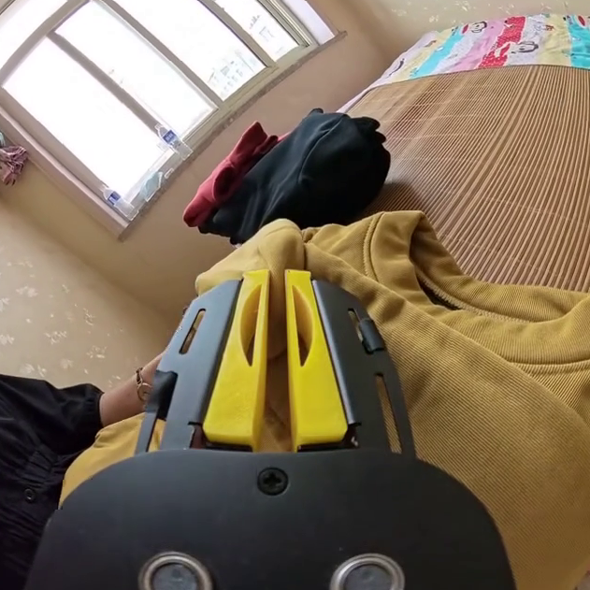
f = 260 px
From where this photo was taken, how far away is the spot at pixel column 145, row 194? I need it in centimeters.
The spot at pixel column 145, row 194 sits about 132.2 centimeters away.
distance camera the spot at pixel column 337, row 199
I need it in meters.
I'd say 0.462 meters.
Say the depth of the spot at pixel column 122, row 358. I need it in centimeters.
Estimated at 97.4 centimeters.
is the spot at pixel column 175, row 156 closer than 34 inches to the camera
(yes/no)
no
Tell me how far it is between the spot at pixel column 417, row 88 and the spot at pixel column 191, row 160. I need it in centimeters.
It comes to 119.4 centimeters.
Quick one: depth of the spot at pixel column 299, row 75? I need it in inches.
The camera is 49.6 inches from the spot at pixel column 299, row 75.
